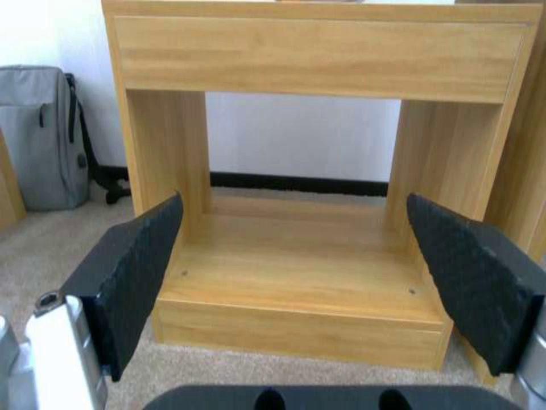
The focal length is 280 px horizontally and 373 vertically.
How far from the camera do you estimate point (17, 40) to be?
3.384 ft

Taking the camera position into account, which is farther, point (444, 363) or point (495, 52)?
point (444, 363)

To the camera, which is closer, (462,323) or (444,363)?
(462,323)

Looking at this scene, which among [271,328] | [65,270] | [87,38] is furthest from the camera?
[87,38]

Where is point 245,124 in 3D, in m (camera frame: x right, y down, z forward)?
(-0.109, -0.234, 1.079)

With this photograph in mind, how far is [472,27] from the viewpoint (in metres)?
0.36

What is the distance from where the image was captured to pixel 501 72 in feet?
1.22

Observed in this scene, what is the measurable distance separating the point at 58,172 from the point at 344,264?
3.252 feet

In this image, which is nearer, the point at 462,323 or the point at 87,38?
the point at 462,323

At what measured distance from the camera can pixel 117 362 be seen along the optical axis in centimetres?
7.5

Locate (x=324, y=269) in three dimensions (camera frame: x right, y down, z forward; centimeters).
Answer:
(11.4, 10.8, 61.9)

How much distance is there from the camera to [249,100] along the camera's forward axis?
1049mm

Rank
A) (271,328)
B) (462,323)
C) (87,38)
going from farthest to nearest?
1. (87,38)
2. (271,328)
3. (462,323)

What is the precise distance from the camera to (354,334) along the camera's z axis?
530 millimetres

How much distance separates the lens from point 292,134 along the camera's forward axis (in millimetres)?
1078

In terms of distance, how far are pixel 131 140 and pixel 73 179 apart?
724 millimetres

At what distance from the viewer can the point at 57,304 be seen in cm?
6.4

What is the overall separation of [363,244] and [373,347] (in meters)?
0.21

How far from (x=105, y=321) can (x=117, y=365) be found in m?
0.01

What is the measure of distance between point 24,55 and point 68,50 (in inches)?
7.01

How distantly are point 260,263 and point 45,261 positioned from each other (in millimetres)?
645

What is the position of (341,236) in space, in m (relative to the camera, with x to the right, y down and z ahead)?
(0.178, 0.063, 0.722)

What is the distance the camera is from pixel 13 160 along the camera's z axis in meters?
0.94
